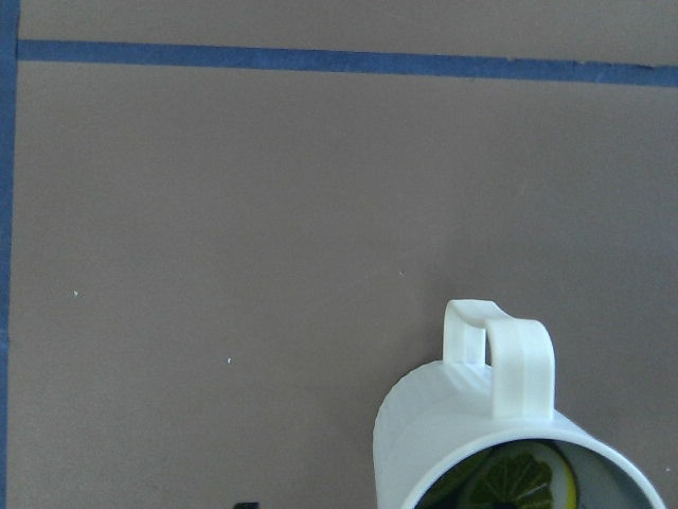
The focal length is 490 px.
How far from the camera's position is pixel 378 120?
0.230m

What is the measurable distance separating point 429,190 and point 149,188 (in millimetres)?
131

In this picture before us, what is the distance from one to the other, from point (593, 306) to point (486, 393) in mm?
95

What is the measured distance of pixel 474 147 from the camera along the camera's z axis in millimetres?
230

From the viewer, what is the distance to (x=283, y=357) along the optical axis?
23.2cm

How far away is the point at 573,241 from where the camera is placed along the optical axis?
0.756 feet

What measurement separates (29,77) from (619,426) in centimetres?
32.3

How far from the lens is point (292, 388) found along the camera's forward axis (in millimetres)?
232

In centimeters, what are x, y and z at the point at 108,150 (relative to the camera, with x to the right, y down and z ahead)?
(-10.8, -5.0, 23.1)

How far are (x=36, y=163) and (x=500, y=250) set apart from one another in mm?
221

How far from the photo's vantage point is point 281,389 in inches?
9.15

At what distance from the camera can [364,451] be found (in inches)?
9.16

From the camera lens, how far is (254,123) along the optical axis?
9.06 inches

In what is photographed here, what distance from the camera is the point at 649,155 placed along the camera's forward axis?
230mm

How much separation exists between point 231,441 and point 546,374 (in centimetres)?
15.0

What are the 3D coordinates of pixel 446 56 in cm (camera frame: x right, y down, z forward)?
(5.0, -9.3, 22.9)

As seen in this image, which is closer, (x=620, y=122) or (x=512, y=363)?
(x=512, y=363)

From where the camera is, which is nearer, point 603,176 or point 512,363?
point 512,363

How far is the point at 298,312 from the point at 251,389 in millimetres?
43

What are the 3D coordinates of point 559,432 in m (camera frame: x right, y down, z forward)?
(0.064, 0.051, 0.144)
